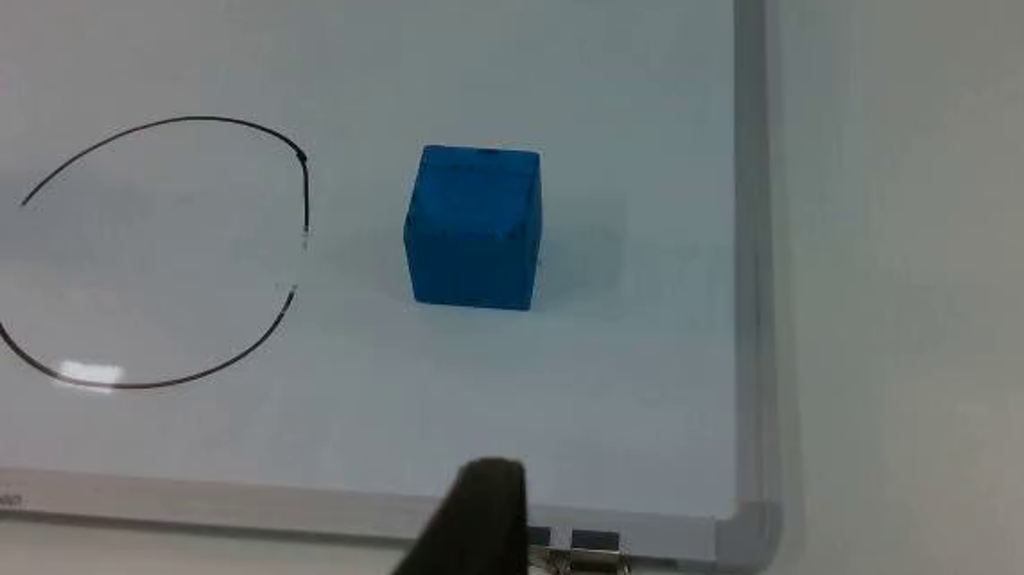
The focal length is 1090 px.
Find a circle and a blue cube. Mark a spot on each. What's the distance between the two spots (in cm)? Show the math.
Circle: pixel (146, 255), depth ≈ 49.5 cm
Blue cube: pixel (476, 228), depth ≈ 43.4 cm
Gap across the image ≈ 15.4 cm
Depth gap = 49.5 − 43.4 = 6.1 cm
Distance = √(gap across the image² + depth gap²) = √(15.4² + 6.1²) = 16.6 cm
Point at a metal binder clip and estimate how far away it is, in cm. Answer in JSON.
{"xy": [592, 570], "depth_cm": 39.7}
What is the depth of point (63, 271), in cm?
49.1
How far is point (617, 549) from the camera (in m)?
0.395
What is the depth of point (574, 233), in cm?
49.8
